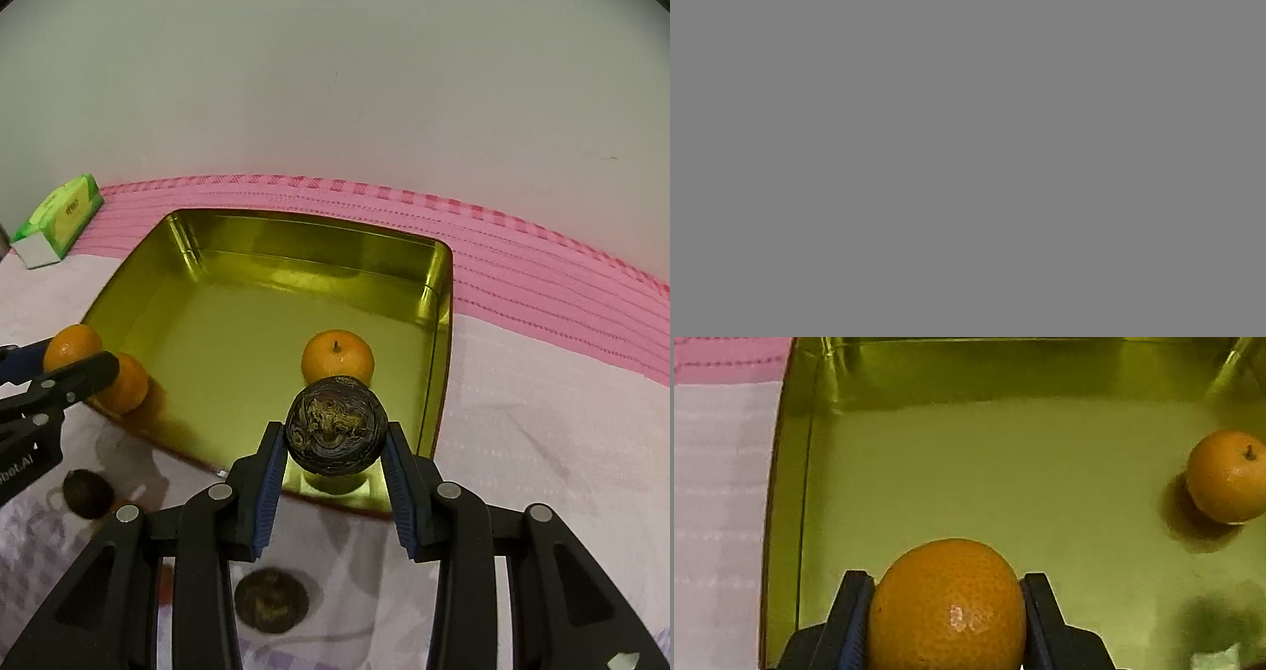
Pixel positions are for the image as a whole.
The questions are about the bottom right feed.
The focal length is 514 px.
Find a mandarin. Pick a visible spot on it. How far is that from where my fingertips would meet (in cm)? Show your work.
Where the fingertips would meet: at (942, 584), depth ≈ 13.1 cm
Mandarin: at (947, 627), depth ≈ 9.3 cm
Ahead = object depth - fingertip depth = 9.3 - 13.1 = -3.8 cm
Right of the fingertips ≈ 0.1 cm
Down from the fingertips ≈ -0.2 cm
Distance = √(ahead² + right² + down²) = √((-3.8)² + 0.1² + (-0.2)²) = 3.8 cm
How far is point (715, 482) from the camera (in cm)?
19.9
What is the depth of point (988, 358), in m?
0.241
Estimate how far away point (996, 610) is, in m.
0.097
